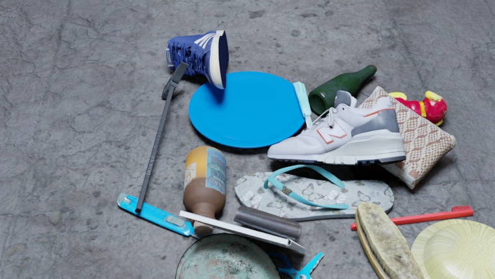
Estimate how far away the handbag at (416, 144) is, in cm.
106.8
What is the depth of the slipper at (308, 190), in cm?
99.1
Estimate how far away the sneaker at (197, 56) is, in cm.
115.6
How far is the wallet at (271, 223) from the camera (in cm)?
90.5
